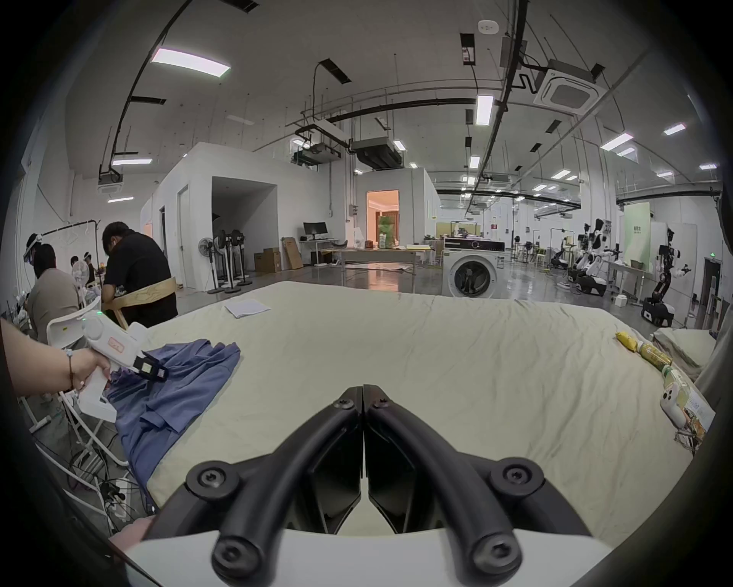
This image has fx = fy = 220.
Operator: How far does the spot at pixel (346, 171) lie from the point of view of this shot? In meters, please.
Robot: 6.26 m
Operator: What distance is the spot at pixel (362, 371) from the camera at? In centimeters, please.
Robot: 46 cm
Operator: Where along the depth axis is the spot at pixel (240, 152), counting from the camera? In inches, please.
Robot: 147 in
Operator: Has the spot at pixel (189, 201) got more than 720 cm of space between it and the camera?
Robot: no
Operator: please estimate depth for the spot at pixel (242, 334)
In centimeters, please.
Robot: 62 cm
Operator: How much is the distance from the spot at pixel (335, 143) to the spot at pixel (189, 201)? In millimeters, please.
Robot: 4844 mm
